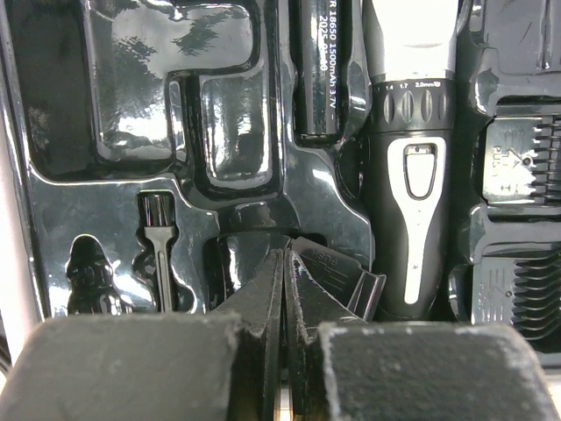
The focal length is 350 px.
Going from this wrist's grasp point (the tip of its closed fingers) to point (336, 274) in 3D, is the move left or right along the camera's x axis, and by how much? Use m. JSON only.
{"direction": "right", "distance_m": 0.022}

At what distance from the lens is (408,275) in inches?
6.04

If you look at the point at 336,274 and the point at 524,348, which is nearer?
the point at 524,348

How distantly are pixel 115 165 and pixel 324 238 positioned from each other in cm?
11.0

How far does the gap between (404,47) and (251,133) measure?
0.077 meters

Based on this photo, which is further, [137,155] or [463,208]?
[137,155]

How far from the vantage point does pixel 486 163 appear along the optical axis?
147 mm

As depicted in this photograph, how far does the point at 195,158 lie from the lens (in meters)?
0.163

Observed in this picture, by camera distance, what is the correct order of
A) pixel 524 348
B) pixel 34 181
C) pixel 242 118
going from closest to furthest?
1. pixel 524 348
2. pixel 34 181
3. pixel 242 118

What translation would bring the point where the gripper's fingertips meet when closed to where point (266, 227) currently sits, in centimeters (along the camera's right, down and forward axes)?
(-0.8, -1.3, 0.2)

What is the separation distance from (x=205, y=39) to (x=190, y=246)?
0.102 meters

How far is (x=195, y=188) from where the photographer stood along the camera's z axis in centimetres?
15.9

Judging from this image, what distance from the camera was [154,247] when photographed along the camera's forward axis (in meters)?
0.144

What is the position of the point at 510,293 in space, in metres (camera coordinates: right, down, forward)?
(0.103, 0.036, 0.158)

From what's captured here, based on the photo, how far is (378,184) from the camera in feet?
0.488

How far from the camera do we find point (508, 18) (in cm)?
14.6

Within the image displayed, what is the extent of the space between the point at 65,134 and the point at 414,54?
151 mm

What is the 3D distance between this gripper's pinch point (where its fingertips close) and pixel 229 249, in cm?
2.5

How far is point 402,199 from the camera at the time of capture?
0.144m

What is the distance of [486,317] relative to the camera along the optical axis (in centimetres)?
16.0

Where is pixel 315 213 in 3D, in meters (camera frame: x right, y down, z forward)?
(0.011, -0.001, 0.144)

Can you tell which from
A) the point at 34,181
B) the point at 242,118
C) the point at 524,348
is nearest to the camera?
the point at 524,348

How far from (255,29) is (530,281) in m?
0.176

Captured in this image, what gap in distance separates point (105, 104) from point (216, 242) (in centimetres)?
9.3

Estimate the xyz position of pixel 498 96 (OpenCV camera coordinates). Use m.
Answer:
(0.085, -0.048, 0.137)

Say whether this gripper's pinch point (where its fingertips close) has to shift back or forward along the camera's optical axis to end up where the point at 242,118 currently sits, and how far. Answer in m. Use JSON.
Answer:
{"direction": "forward", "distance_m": 0.018}

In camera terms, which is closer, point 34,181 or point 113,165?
point 34,181
